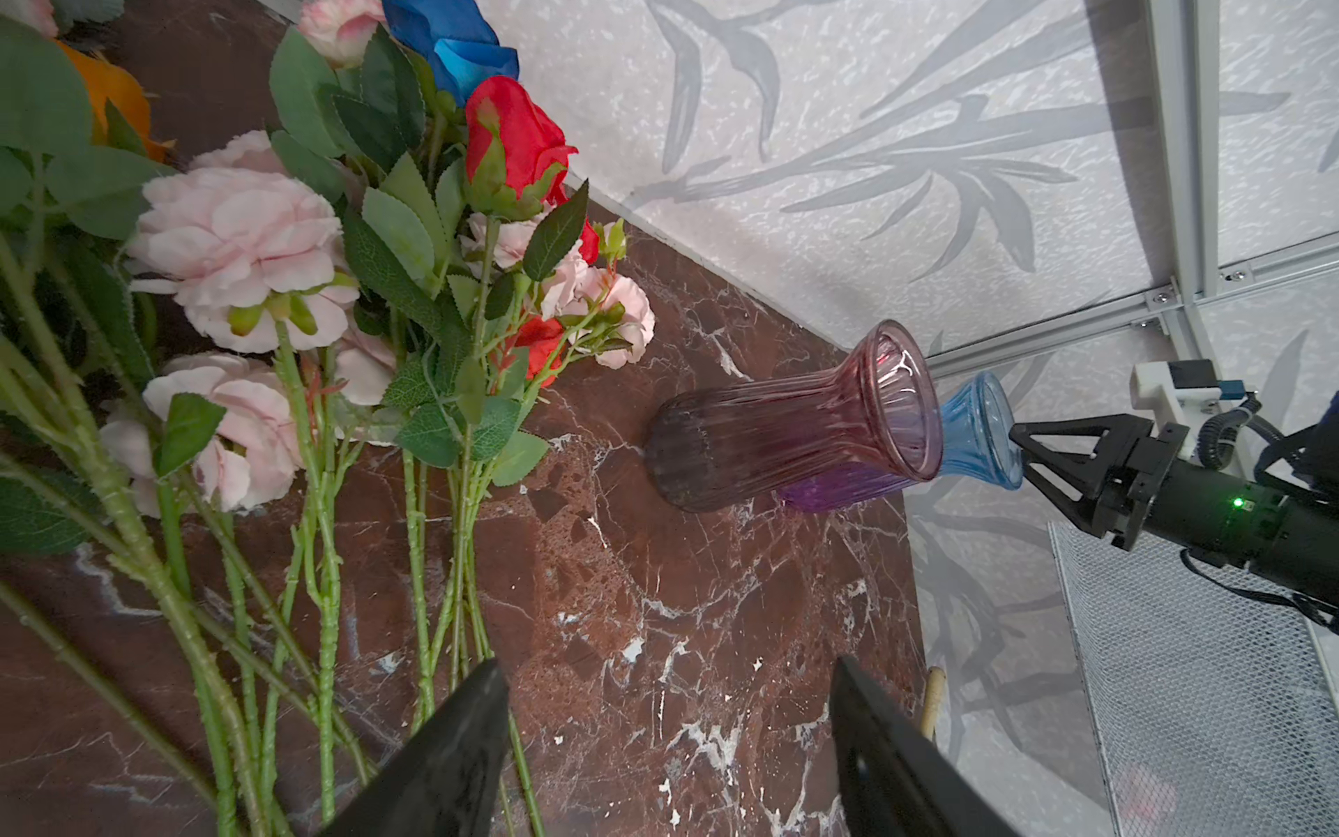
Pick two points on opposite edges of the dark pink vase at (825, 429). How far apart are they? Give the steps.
True size ~ 22.1 cm
Opposite edges: (658, 490), (933, 390)
Apparent size = sqrt((933 - 658)**2 + (490 - 390)**2) = 293 px
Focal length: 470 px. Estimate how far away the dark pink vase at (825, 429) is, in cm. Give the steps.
Depth = focal length * true size / apparent size = 470 * 22.1 / 293 = 35.5 cm
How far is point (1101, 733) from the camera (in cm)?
53.8
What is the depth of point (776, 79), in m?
0.380
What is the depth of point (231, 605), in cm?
22.8
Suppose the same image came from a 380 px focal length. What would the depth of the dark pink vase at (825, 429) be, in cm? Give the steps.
Depth = focal length * true size / apparent size = 380 * 22.1 / 293 = 28.7 cm
